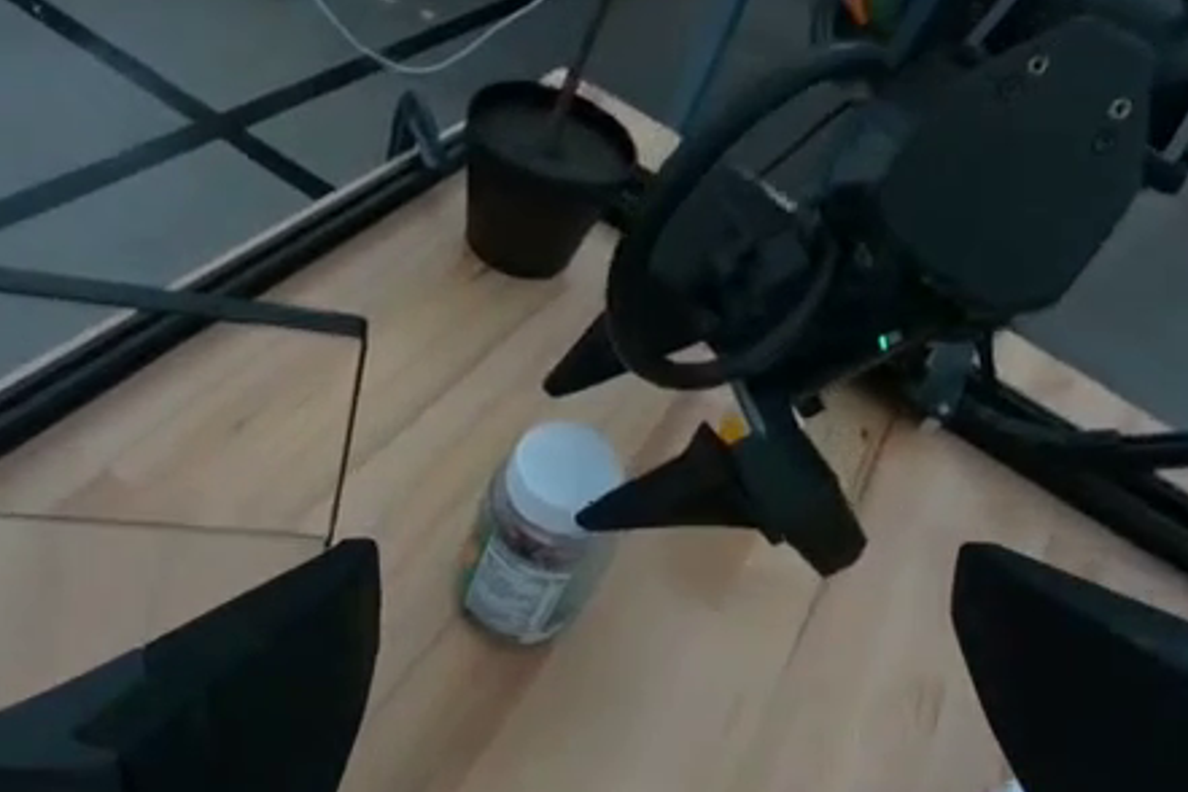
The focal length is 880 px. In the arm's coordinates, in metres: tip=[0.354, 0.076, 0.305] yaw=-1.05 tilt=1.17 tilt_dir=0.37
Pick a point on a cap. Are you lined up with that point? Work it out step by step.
Cap: pixel (553, 470)
Going straight down, the gripper lands: below the picture
Gap right in the picture ≈ 0.031 m
Gap up in the picture ≈ 0.194 m
Picture right, in the arm's axes = (cos(yaw), sin(yaw)) = (cos(-1.05), sin(-1.05)) = (0.498, -0.867)
Picture up, in the arm's axes = (-sin(yaw), cos(yaw)) = (0.867, 0.498)
Move = gap right × picture right + gap up × picture up = 0.031 × (0.498, -0.867) + 0.194 × (0.867, 0.498) = (0.184, 0.070) m
New position = tip + move = (0.354, 0.076) + (0.184, 0.070) = (0.538, 0.146) m
Length of the move = √(0.184² + 0.070²) = 0.197 m
Lined up (within 0.02 m)? 0.197 ≥ 0.02, so no
